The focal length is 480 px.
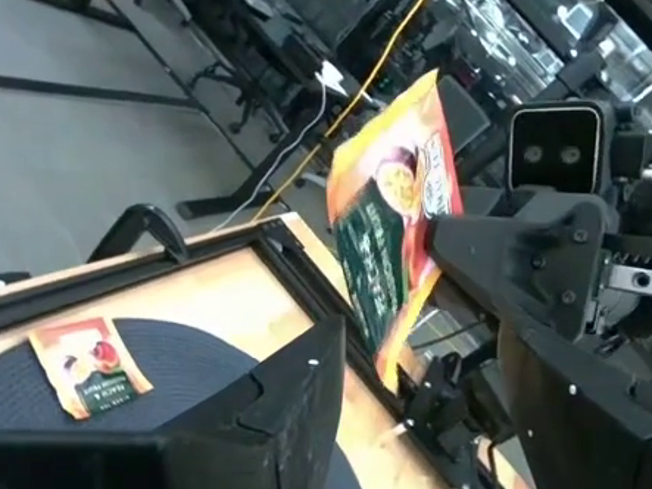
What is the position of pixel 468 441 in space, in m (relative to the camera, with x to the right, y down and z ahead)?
(0.184, 0.252, 0.594)

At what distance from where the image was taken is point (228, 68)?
321.5 cm

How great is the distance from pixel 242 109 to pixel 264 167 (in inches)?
39.91

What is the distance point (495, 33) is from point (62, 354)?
3296mm

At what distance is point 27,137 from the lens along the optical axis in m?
1.645

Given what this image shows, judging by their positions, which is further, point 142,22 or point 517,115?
point 142,22

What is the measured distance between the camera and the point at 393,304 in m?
0.141

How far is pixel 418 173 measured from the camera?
0.149m

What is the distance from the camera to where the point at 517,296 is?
0.586ft

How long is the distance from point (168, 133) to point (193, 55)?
1.012m

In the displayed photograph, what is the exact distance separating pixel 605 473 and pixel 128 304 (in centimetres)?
44.6

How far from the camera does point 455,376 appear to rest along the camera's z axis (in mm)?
626

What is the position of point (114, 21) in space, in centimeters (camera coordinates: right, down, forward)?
(-113.0, -119.6, 265.3)

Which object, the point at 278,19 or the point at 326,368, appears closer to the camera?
the point at 326,368

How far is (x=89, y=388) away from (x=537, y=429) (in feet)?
1.197

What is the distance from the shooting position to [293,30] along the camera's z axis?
6.048ft

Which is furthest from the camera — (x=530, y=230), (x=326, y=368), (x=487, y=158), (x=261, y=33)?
(x=261, y=33)

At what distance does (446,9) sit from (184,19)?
174.6 centimetres

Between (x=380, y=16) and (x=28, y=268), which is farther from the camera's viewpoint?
(x=380, y=16)

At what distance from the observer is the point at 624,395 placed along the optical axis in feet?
0.205

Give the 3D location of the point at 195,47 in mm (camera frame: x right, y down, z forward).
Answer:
(-831, -1258, 3135)

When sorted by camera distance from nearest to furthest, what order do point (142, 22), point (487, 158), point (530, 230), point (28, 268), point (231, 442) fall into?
point (231, 442), point (530, 230), point (487, 158), point (28, 268), point (142, 22)

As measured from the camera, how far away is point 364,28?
115.64 inches
